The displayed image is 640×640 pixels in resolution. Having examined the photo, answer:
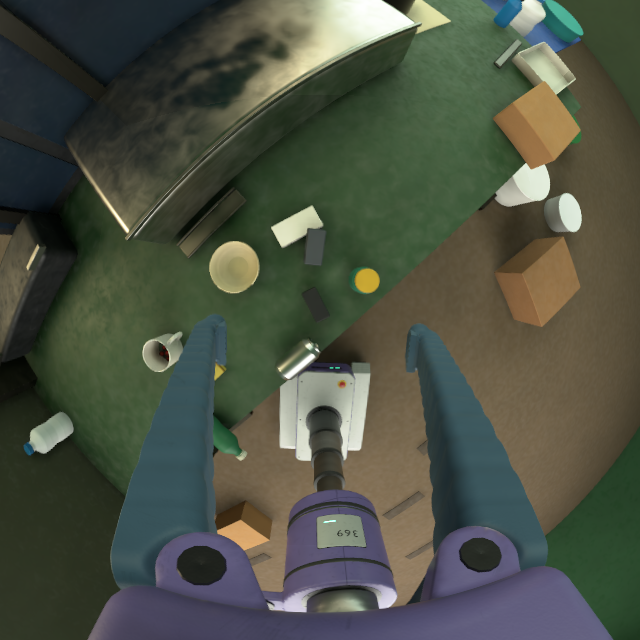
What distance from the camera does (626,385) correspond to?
1865mm

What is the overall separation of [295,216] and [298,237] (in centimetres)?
5.6

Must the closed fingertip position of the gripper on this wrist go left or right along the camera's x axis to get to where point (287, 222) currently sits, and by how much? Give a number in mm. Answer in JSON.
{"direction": "left", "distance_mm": 80}

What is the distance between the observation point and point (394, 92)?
2.160 ft

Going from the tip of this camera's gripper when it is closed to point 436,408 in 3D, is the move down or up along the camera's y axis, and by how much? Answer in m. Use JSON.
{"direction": "down", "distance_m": 0.020}

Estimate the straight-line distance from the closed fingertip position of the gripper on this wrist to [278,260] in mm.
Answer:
479

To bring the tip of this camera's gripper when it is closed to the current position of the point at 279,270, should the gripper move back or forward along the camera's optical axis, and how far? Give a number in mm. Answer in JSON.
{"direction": "forward", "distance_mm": 436}

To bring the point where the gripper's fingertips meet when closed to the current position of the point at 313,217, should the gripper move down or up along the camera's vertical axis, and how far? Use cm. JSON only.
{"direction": "up", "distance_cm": 28.2}

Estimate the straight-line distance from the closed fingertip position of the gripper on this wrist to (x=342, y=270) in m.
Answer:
0.47

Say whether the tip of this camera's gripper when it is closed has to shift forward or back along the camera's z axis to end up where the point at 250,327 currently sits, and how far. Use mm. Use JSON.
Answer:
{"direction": "forward", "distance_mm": 458}

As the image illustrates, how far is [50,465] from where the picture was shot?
642 millimetres

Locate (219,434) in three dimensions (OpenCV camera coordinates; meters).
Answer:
(-0.290, 0.331, 0.750)

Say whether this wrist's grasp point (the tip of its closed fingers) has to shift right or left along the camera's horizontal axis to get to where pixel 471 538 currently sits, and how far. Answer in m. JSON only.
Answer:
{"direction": "right", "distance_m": 0.034}

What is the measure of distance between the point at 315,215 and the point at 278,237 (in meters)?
0.11

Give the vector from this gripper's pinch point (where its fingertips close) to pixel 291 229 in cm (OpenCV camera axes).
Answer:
(-6.9, -25.2, 39.9)

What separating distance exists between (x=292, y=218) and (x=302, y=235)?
5.2 centimetres

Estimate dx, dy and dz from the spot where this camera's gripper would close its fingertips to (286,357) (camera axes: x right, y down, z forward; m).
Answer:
(-0.082, 0.073, 0.421)

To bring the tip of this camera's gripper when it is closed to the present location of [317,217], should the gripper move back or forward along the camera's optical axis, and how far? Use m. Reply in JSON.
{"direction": "forward", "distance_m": 0.396}

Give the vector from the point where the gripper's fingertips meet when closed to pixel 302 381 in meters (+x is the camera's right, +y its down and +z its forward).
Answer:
(-0.087, 0.294, 1.148)

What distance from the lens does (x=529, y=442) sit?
1866 millimetres
